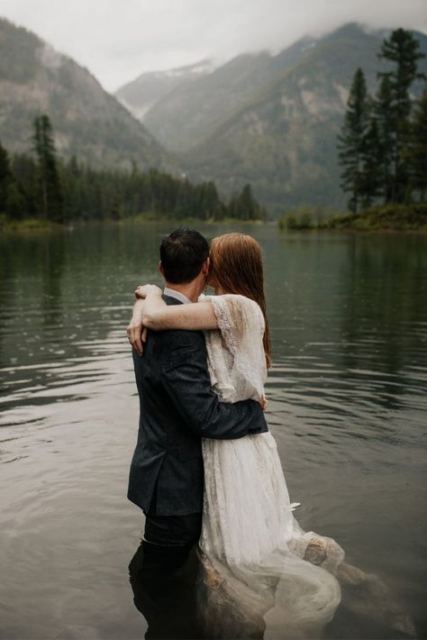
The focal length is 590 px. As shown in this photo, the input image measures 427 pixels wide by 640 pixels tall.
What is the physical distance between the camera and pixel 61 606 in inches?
171

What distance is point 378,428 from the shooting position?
26.8ft

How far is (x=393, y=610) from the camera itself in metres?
4.16

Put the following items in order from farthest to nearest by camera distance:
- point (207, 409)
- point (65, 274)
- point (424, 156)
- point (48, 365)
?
point (424, 156), point (65, 274), point (48, 365), point (207, 409)

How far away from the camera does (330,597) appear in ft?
12.9

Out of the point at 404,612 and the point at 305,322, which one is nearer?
the point at 404,612

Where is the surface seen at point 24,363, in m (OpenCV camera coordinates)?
(-3.84, 0.89, 11.96)

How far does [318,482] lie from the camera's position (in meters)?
6.43

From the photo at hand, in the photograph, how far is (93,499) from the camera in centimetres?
607

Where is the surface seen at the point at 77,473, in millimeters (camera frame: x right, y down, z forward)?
(-1542, 1747, 6688)

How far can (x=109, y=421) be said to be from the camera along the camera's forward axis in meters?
8.53

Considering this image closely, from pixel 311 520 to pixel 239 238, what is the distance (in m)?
3.14

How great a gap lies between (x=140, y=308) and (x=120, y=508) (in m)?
2.90

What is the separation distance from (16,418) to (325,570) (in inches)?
228

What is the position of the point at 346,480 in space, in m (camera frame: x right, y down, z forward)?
(1.47, 1.77, 6.50)

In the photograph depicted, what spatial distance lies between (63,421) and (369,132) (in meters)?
74.0

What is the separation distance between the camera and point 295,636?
3.75m

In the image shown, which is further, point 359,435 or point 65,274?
point 65,274

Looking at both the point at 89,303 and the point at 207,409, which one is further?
the point at 89,303

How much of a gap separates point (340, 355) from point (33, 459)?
7.44 metres

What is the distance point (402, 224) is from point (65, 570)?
205 feet

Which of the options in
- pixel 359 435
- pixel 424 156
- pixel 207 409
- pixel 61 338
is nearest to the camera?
pixel 207 409

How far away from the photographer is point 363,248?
43.7m
